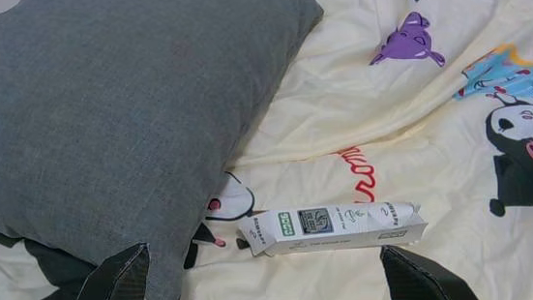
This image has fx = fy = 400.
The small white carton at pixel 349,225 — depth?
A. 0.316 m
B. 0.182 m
A
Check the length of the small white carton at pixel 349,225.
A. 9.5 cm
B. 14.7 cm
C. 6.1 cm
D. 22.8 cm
B
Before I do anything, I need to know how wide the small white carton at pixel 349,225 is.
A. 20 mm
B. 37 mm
B
